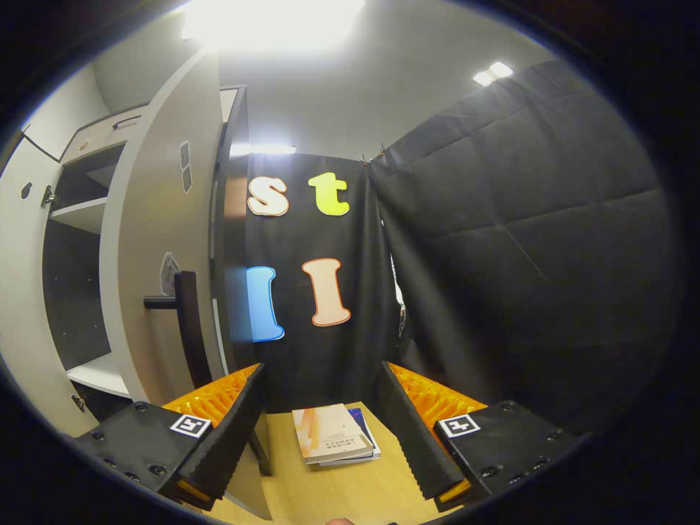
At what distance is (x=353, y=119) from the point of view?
1.105 m

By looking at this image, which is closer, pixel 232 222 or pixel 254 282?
pixel 232 222

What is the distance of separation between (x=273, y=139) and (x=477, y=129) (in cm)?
107.4

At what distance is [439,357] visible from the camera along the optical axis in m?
0.760

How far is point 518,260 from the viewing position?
527 mm

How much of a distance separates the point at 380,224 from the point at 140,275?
102.7cm

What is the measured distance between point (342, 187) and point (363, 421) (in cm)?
109.6

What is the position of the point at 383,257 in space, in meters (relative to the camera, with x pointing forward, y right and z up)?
(1.024, 0.148, 0.028)

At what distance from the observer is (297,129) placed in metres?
1.124

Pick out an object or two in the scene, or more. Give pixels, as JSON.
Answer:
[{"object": "tabletop", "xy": [323, 496]}]

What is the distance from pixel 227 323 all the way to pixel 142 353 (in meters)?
0.224

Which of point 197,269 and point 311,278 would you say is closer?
point 197,269

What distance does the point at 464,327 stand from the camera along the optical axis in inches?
27.29

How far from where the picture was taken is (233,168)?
1.228ft

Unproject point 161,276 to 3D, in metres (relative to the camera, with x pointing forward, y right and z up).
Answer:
(0.131, -0.139, -0.011)

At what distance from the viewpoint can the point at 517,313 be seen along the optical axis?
0.524 metres

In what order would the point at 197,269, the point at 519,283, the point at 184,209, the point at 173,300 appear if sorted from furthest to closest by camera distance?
the point at 519,283
the point at 197,269
the point at 184,209
the point at 173,300

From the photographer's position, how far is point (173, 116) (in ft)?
0.372
